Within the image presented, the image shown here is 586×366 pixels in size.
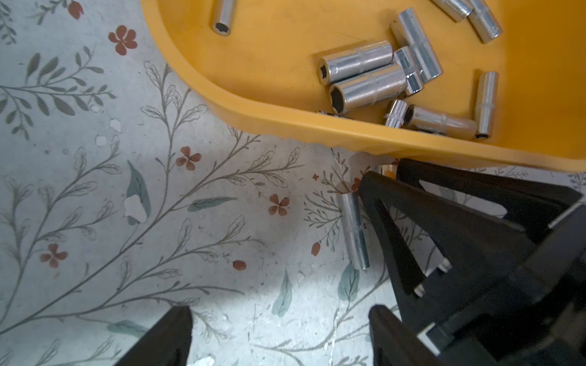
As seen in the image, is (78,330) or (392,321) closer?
(392,321)

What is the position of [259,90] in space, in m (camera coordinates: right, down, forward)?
(-0.022, -0.056, 0.156)

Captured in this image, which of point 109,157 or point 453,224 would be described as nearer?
point 453,224

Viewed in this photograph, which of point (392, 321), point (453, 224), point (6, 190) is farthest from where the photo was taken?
point (6, 190)

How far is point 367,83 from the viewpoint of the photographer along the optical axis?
159 millimetres

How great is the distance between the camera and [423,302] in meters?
0.126

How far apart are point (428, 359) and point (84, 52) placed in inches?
8.33

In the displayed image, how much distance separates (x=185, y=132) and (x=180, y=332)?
103mm

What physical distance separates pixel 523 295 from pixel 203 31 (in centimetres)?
19.8

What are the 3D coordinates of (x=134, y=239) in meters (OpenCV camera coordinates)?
(-0.091, 0.030, 0.137)

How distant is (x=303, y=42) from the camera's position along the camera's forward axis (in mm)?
160

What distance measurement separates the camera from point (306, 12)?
0.162 m

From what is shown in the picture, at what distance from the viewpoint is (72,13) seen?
141 millimetres

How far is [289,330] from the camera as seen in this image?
0.149 meters

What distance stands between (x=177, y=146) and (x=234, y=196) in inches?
1.74

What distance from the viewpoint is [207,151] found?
0.486ft

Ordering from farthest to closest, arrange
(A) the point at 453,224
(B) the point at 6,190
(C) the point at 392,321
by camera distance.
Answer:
1. (B) the point at 6,190
2. (A) the point at 453,224
3. (C) the point at 392,321

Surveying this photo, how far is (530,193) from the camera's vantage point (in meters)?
0.122

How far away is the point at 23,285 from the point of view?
0.125m

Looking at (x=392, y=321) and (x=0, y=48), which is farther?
(x=0, y=48)

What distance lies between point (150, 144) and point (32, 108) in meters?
0.066

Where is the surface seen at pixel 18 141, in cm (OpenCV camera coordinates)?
(-15.3, -2.2, 13.0)

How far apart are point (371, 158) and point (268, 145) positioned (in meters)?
0.070
